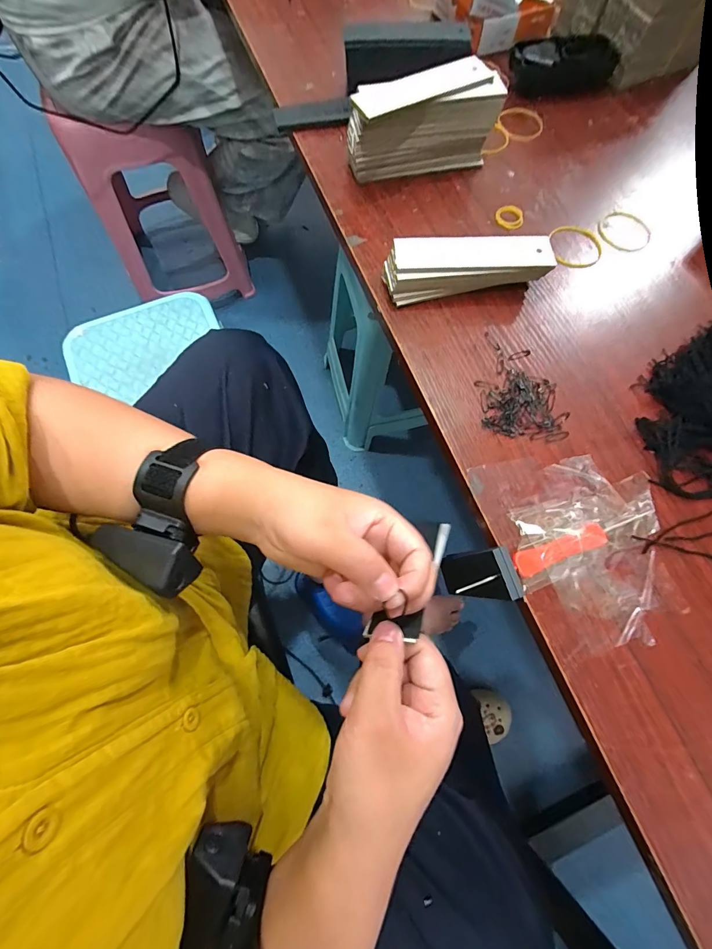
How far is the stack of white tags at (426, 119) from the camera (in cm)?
34.7
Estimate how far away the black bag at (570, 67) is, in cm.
41.3
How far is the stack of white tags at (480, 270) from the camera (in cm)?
31.6
